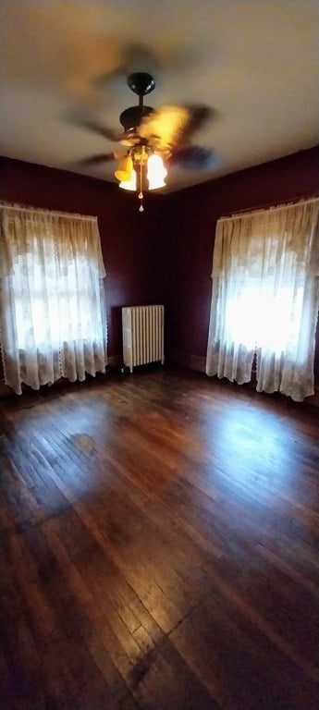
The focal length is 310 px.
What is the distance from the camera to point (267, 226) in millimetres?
3178

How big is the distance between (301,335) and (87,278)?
2480mm

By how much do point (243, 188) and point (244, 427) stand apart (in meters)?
2.61

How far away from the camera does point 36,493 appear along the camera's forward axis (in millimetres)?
1918

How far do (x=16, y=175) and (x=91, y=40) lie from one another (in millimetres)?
1944

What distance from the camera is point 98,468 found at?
2152 millimetres

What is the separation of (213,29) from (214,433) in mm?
2553

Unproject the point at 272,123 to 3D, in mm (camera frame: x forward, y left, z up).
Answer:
(2354, -868, 1782)

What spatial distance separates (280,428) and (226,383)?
3.89ft

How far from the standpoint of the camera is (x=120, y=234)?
13.3ft

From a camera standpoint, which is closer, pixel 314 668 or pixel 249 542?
pixel 314 668

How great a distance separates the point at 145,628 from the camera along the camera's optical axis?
3.87ft

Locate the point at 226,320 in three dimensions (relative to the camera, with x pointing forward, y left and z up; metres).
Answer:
(3.74, -0.81, 0.42)

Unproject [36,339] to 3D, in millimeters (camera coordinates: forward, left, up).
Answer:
(3420, 1375, 171)

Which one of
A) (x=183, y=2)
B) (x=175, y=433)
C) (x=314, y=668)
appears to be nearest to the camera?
(x=314, y=668)

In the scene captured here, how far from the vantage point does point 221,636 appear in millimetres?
1146

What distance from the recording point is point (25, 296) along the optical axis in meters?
3.24

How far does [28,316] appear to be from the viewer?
3.29 m

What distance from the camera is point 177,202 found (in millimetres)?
4273

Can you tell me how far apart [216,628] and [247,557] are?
14.4 inches

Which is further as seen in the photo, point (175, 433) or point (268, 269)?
point (268, 269)

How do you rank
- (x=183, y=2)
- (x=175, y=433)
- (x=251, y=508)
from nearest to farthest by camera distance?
(x=183, y=2) → (x=251, y=508) → (x=175, y=433)

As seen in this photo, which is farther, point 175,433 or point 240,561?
point 175,433
